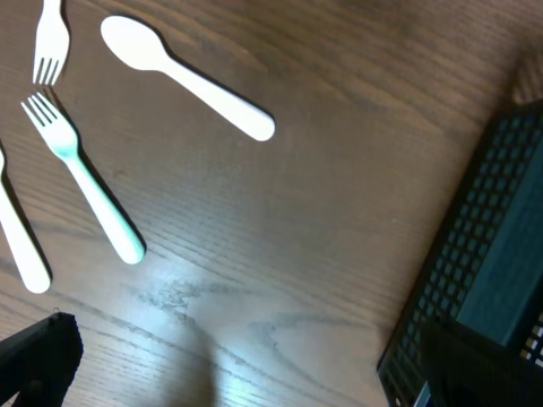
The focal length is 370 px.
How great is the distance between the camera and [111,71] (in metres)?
0.296

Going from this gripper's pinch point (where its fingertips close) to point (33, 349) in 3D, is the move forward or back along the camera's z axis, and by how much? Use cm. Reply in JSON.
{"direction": "back", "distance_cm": 2.1}

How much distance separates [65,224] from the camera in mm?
309

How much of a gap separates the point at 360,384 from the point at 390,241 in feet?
0.461

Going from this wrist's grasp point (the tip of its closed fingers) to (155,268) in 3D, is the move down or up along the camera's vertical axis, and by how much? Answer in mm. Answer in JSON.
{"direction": "down", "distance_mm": 24}

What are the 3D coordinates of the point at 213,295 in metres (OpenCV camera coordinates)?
(-0.053, 0.083, 0.329)

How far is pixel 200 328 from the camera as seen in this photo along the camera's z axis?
0.332 meters

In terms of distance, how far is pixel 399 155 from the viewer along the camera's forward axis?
32.5 centimetres

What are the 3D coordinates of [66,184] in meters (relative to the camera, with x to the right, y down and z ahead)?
(-0.178, -0.016, 0.305)

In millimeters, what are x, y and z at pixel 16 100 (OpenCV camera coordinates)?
(-215, -87, 292)

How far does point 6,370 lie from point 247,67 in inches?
11.09

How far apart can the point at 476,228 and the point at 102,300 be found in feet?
1.034

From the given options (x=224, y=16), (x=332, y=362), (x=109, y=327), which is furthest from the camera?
(x=332, y=362)

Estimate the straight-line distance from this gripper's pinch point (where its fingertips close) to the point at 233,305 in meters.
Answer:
0.245

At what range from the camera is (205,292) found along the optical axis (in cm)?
32.8

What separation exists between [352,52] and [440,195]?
0.145 meters

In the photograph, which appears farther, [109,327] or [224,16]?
[109,327]

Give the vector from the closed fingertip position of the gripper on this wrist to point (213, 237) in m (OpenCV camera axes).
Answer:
(-0.044, -0.004, 0.227)

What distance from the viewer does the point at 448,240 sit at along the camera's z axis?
0.315m

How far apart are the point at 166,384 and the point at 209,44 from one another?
1.010 ft

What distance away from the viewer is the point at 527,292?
1.124 feet

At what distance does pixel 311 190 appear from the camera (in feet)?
1.060

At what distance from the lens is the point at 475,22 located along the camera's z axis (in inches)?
12.42

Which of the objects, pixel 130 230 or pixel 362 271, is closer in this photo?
pixel 130 230

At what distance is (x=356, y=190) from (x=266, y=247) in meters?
0.093

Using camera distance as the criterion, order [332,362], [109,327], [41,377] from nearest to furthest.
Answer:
[41,377]
[109,327]
[332,362]
